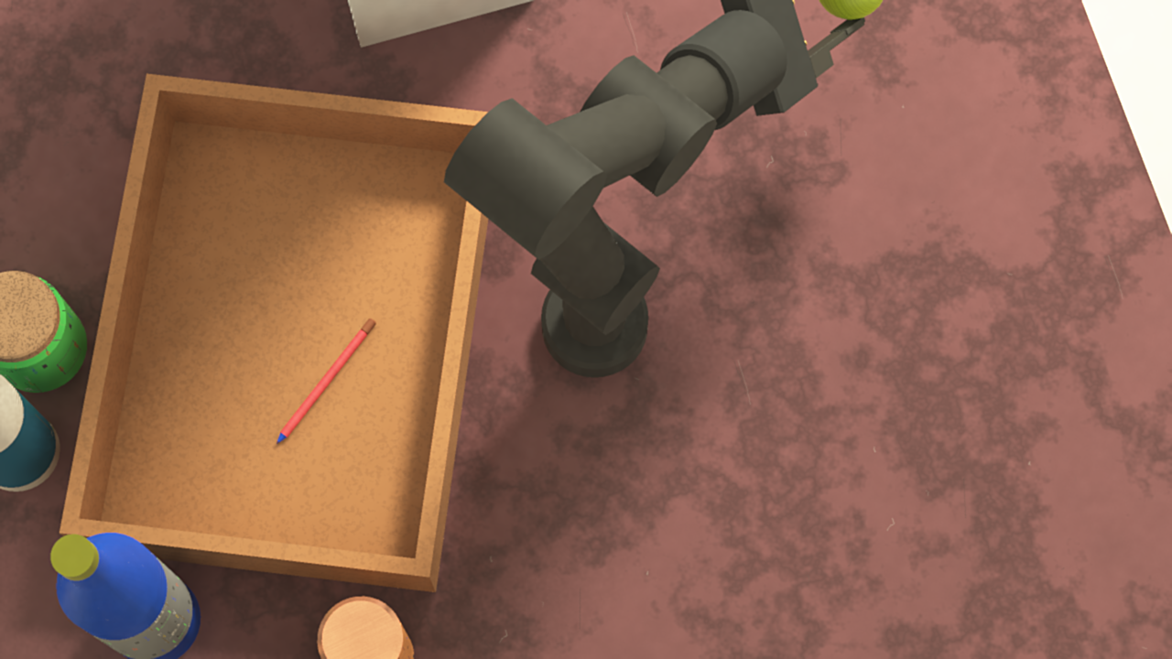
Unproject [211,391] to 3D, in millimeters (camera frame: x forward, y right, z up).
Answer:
(1856, -319, -53)

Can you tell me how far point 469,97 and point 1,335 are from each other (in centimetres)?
45.8

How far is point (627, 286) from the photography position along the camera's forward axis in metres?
1.681

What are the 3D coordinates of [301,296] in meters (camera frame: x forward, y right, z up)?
(1.879, -0.245, 0.029)

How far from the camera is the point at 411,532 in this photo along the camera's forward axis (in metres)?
1.822

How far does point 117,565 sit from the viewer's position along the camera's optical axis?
1582 millimetres

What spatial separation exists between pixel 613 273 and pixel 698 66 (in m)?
0.174

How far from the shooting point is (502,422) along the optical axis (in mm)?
1851

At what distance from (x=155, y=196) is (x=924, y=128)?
67.5cm

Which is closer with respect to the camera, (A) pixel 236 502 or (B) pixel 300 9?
(A) pixel 236 502

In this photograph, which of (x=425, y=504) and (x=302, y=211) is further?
(x=302, y=211)

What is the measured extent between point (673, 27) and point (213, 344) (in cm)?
49.5

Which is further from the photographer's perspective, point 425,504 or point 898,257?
point 898,257

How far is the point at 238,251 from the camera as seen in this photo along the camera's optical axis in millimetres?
1890

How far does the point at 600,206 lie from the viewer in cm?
190.5

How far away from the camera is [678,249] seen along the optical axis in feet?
6.213

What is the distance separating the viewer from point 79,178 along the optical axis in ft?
6.273

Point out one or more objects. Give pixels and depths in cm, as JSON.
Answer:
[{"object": "bottle", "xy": [124, 596], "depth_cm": 159.3}]
